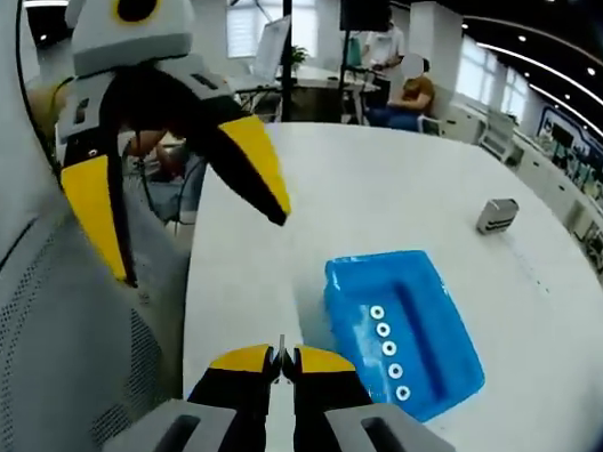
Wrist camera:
the spot at (413, 357) range from camera (inches) = 8
Euclidean the spot at (215, 329)–the spot at (413, 357) (inches) = 8
depth at the spot at (215, 329) (inches) = 8
the spot at (433, 65) range from camera (inches) = 104
distance camera to the spot at (198, 311) (inches) = 9
